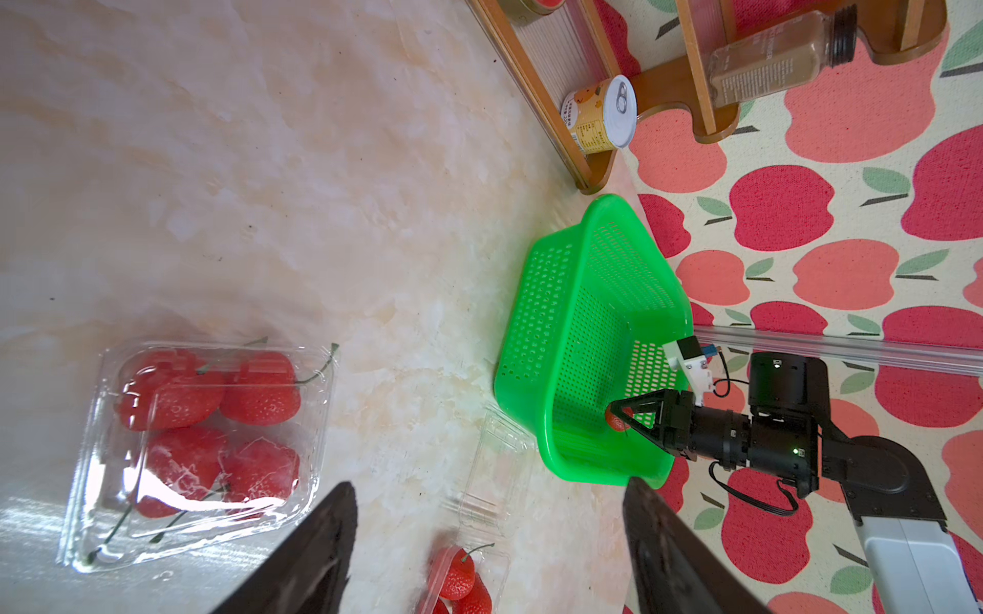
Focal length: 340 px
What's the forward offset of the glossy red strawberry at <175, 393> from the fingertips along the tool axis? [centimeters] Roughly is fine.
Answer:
Around 7 cm forward.
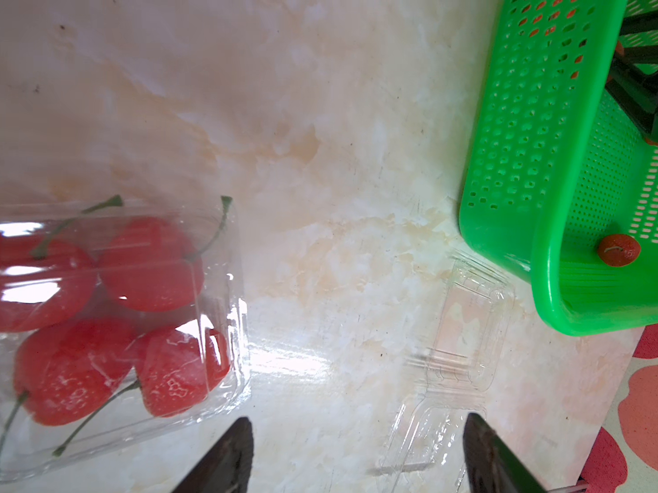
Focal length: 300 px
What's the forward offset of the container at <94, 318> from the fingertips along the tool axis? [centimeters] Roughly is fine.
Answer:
Around 4 cm forward.
